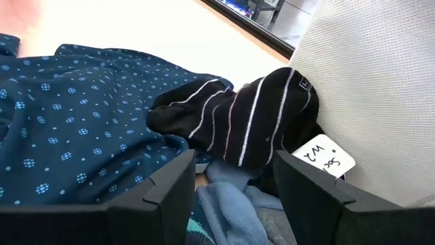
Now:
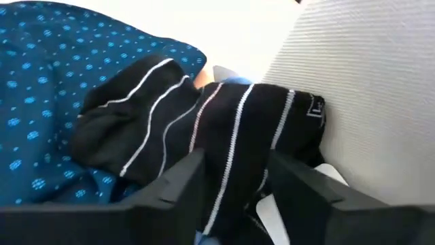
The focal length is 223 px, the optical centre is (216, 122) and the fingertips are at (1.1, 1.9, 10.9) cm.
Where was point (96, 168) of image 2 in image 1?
[172, 133]
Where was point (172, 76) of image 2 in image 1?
[220, 86]
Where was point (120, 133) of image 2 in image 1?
[184, 118]
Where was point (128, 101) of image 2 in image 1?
[188, 102]
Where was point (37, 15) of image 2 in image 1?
[118, 56]
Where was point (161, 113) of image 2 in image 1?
[212, 104]
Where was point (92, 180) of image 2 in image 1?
[171, 140]
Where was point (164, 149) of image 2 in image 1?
[213, 121]
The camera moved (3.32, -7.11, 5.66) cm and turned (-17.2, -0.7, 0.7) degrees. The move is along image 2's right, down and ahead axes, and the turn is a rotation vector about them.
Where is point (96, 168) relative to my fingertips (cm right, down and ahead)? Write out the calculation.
In image 1: (172, 133)
Lens distortion: small
Without the rotation = (172, 133) rotated by (17.2, 0.7, -0.7) degrees = (173, 65)
Shift in y = 65 - 168 = -103 px
Pixels from centre = 65 - 122 = -57 px
Depth = (focal length * move down - pixels from centre * move ahead) / shift = (223 * (-7.11) - (-57) * 5.66) / (-103) = (-1585.53 - (-322.62)) / (-103) = -1262.91 / (-103) = 12.3 cm
Right of the camera = (x - centre x) * depth / focal length = (96 - 216) * 12.3 / 223 = -6.6 cm
Down from the camera = (y - centre y) * depth / focal length = (168 - 122) * 12.3 / 223 = 2.5 cm
From the fingertips = (right, down, depth) - fingertips = (-6.6, 2.5, 12.3) - (1.1, 1.9, 10.9) = (-7.7, 0.6, 1.4) cm
Would the fingertips close on that exact spot? no
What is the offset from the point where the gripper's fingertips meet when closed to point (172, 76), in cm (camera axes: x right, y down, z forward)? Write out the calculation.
In image 1: (220, 86)
Lens distortion: small
Without the rotation = (220, 86) rotated by (17.2, 0.7, -0.7) degrees = (222, 11)
Shift in y = 11 - 76 = -65 px
Pixels from centre = 11 - 122 = -111 px
Depth = (focal length * move down - pixels from centre * move ahead) / shift = (223 * (-7.11) - (-111) * 5.66) / (-65) = (-1585.53 - (-628.26)) / (-65) = -957.27 / (-65) = 14.7 cm
Right of the camera = (x - centre x) * depth / focal length = (172 - 216) * 14.7 / 223 = -2.9 cm
Down from the camera = (y - centre y) * depth / focal length = (76 - 122) * 14.7 / 223 = -3.0 cm
From the fingertips = (right, down, depth) - fingertips = (-2.9, -3.0, 14.7) - (1.1, 1.9, 10.9) = (-4.0, -4.9, 3.8) cm
Would the fingertips close on that exact spot? no
